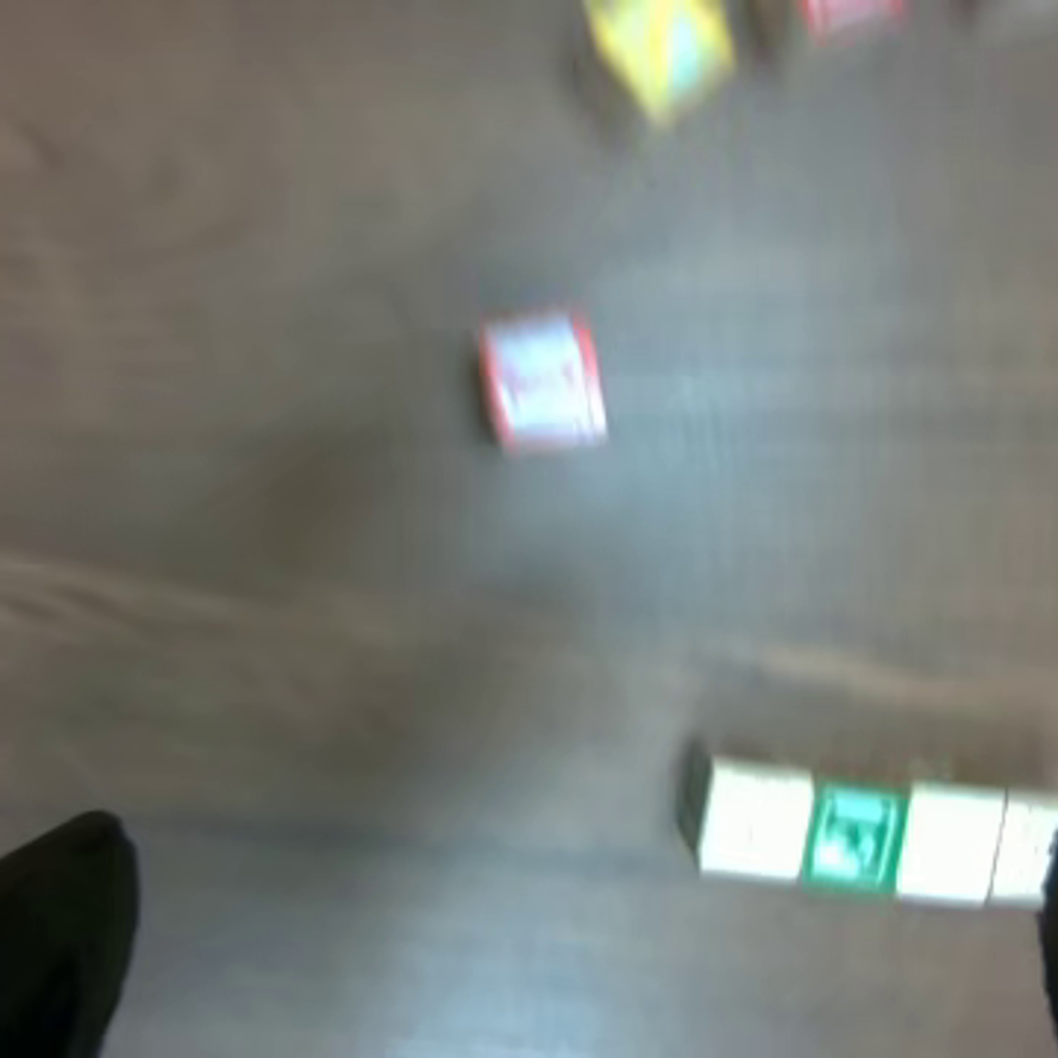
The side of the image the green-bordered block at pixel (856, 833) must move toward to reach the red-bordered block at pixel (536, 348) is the left.
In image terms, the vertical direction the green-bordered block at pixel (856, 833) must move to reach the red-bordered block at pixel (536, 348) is up.
